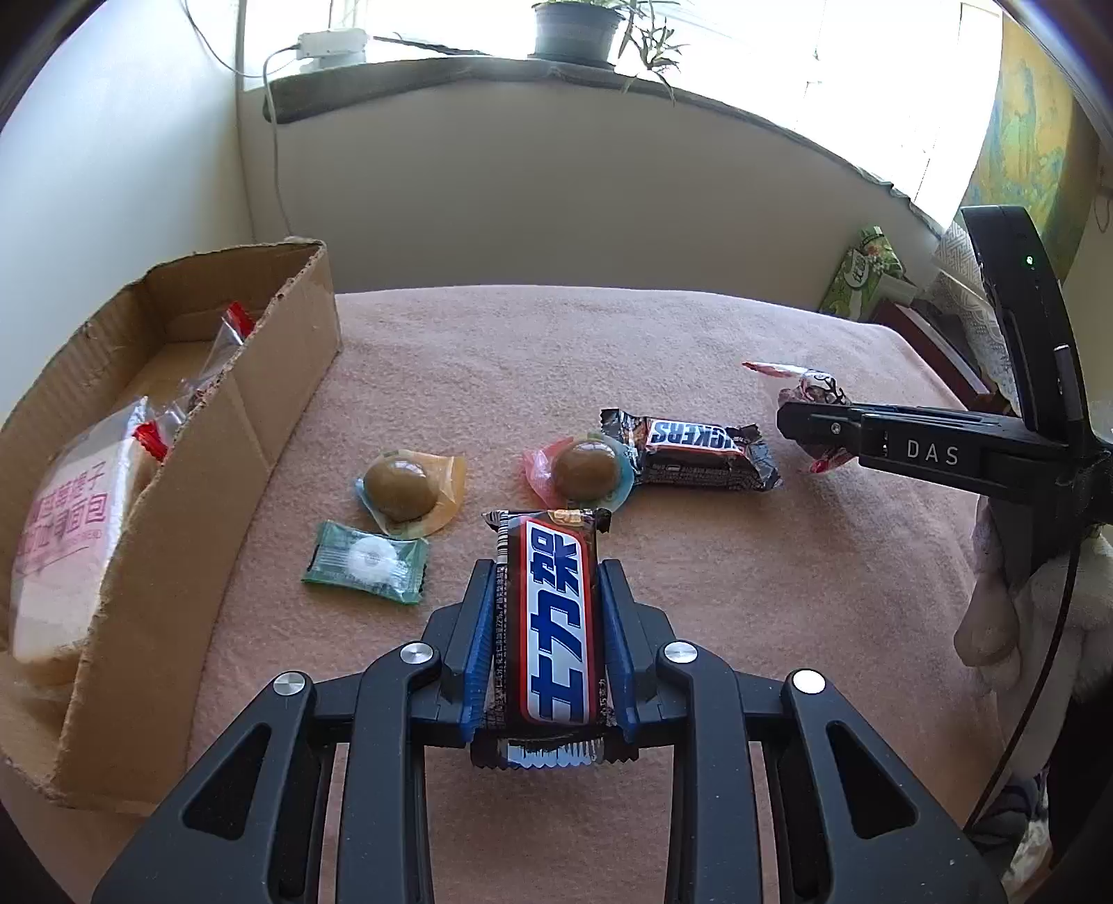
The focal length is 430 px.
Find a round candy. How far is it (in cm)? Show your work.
Location: (400, 487)
Endpoints: (374, 506), (425, 471)
Span in pixels = √((425 - 374)² + (506 - 471)²) = 62 px
Real span ≈ 2.3 cm
Depth = focal length · real span / span in pixels = 430 · 2.3 / 62 = 16.0 cm
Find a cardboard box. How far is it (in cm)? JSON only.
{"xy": [276, 277], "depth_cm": 18.7}
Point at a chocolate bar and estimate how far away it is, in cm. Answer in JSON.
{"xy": [682, 453], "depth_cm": 17.3}
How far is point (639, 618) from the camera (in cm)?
9.1
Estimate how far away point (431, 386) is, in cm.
20.5
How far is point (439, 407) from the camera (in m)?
0.197
